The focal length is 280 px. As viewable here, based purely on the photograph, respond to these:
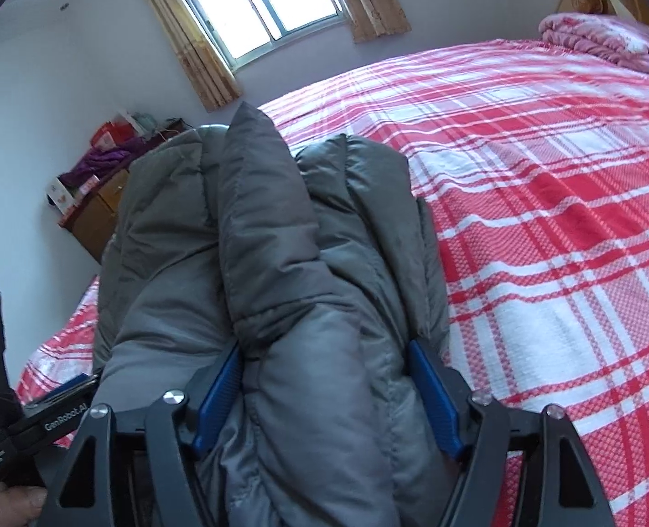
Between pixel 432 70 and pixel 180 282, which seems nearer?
pixel 180 282

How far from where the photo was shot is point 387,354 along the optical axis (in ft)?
0.298

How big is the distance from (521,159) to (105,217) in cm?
183.5

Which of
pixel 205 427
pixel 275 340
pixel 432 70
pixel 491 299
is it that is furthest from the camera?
pixel 432 70

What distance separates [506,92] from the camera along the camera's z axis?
0.925 ft

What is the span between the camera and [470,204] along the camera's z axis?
0.166 metres

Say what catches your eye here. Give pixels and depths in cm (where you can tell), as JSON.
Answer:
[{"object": "grey puffer jacket", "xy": [296, 305], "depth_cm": 9.2}, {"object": "folded pink quilt", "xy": [606, 36]}, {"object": "bed", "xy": [560, 242], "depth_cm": 11.7}]

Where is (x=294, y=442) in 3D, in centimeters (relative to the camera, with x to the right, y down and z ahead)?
(-0.8, 4.9, 6.5)

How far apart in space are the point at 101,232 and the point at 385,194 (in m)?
1.909

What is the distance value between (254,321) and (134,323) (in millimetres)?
66

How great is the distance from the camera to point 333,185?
4.88 inches

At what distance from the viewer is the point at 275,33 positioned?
1536mm

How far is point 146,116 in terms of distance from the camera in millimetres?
1867

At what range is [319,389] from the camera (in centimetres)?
7.2

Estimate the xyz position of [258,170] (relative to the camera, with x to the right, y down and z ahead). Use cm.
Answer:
(-2.8, -4.0, 11.3)

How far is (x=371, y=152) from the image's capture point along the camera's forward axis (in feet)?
0.445

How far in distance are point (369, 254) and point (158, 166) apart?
141 millimetres

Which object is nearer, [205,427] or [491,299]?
[205,427]
